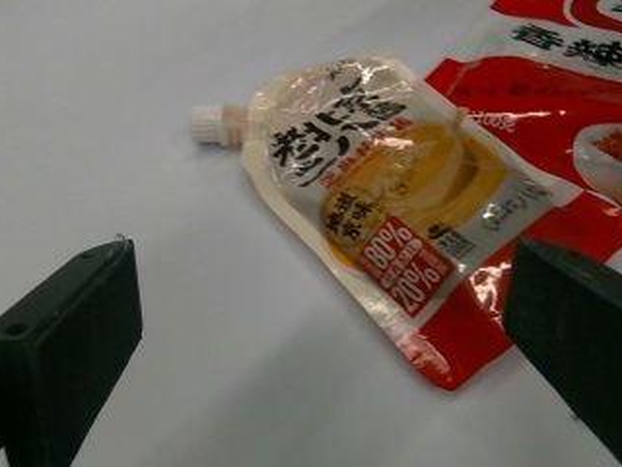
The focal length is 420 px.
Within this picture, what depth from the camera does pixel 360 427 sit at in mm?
135

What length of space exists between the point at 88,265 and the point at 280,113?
14.4 centimetres

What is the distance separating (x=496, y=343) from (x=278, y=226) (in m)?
0.09

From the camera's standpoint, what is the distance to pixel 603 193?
0.599ft

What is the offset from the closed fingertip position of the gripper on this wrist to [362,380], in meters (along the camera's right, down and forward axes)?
(0.016, 0.042, 0.029)

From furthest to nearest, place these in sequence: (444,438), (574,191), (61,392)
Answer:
(574,191)
(444,438)
(61,392)

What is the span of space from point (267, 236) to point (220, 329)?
0.04 meters

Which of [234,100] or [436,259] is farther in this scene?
[234,100]

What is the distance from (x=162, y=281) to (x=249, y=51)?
6.10 inches

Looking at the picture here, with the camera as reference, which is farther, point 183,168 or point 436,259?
point 183,168

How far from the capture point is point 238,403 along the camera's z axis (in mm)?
139

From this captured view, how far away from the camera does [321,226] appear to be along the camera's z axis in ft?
0.56

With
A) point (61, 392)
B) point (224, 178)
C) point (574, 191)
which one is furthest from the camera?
point (224, 178)

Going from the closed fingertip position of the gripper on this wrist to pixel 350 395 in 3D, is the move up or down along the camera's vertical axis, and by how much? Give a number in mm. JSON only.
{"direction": "down", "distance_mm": 46}

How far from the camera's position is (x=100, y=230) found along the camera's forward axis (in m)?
0.18

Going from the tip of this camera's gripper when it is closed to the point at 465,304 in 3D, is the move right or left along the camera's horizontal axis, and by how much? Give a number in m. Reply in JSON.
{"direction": "right", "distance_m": 0.048}

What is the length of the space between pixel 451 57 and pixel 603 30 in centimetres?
7.9

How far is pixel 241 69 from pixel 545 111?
0.510ft

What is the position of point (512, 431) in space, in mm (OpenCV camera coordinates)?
(61, 60, 133)

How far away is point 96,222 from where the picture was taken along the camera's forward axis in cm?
18.4

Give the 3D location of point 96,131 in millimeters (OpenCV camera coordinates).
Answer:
(-115, -55, 217)

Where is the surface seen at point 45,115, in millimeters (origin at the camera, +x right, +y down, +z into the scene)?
(-151, -67, 227)

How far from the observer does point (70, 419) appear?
66 mm

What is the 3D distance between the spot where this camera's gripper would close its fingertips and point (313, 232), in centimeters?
5.9

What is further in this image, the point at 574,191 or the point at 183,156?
the point at 183,156

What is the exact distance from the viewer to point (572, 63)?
214 mm

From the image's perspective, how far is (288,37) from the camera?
0.26 m
